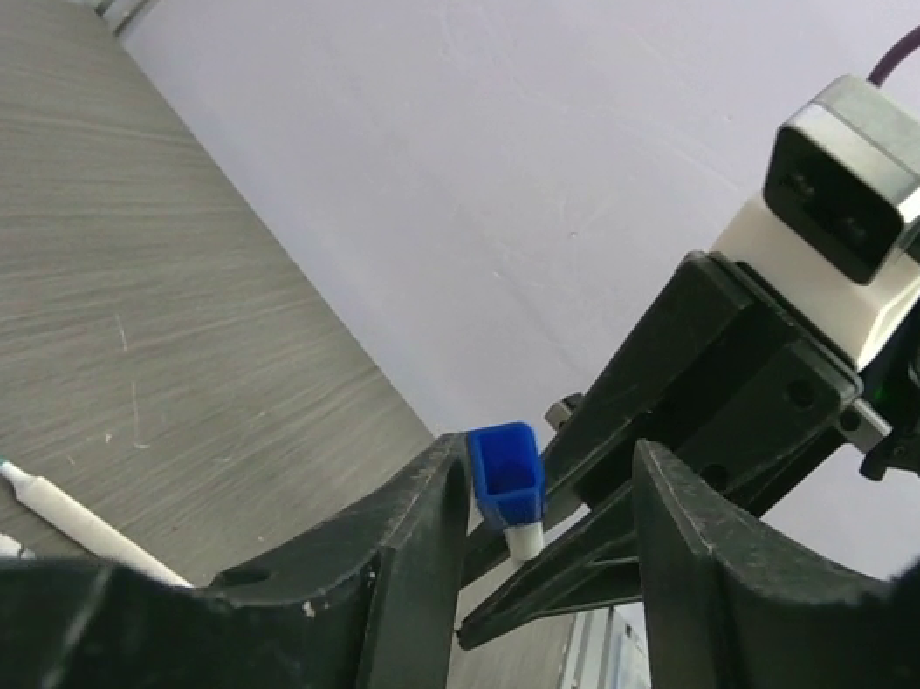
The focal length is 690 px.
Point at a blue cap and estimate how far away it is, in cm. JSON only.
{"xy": [503, 477], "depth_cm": 11.8}
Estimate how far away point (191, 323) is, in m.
0.457
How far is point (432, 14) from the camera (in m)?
0.619
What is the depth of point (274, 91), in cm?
65.0
